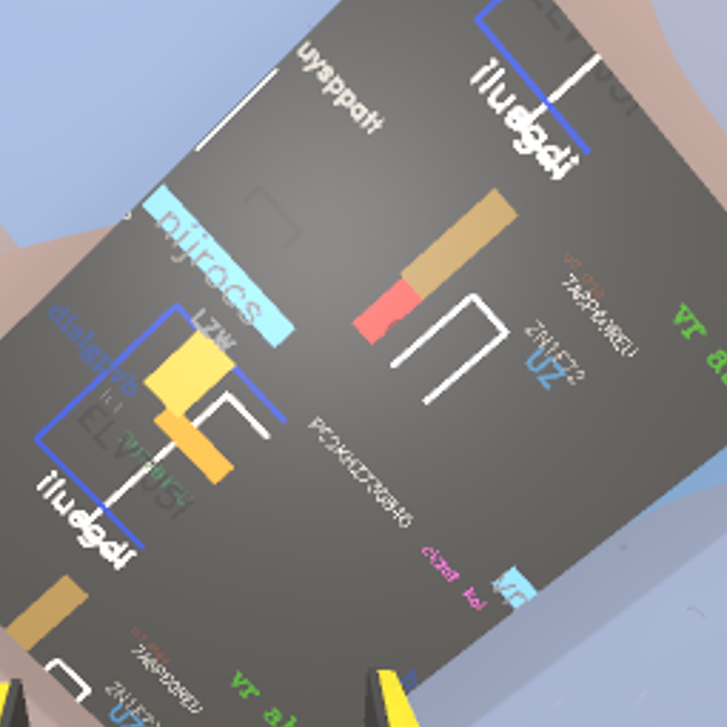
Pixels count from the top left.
I'd like to know the distance between the spot at pixel (189, 568) and the book near (352, 377).
A: 0.087 metres B: 0.055 metres
B

How far from the camera would you say the book near (352, 377) is?
A: 0.132 metres B: 0.197 metres C: 0.294 metres
B

Estimate the camera's range to the spot at pixel (1, 605).
A: 0.131 metres B: 0.202 metres
B

From where this photo was taken, how far away is the spot at pixel (457, 209)?
A: 0.193 metres B: 0.097 metres
A

is the camera less than 0.1 metres away from the spot at pixel (292, 32)
A: Yes B: No
B

Work out how far the spot at pixel (540, 483) is from the camera's viewpoint.
A: 0.117 metres B: 0.067 metres C: 0.203 metres
C

What distance separates the spot at pixel (660, 183) from the camera?
A: 0.194 metres B: 0.135 metres
A

